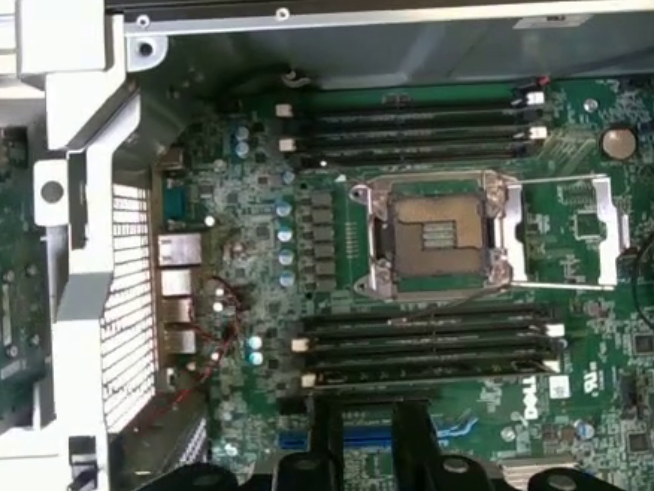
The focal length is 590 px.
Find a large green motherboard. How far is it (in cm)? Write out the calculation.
Pixel: (311, 190)
Endpoints: (193, 311), (629, 295)
Size in pixels = √((629 − 193)² + (311 − 295)²) = 436 px
Physical size ≈ 26.1 cm
Distance = focal length × physical size / size in pixels = 590 × 26.1 / 436 = 35.3 cm
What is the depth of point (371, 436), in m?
0.344
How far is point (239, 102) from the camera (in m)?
0.356
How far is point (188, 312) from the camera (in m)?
0.338
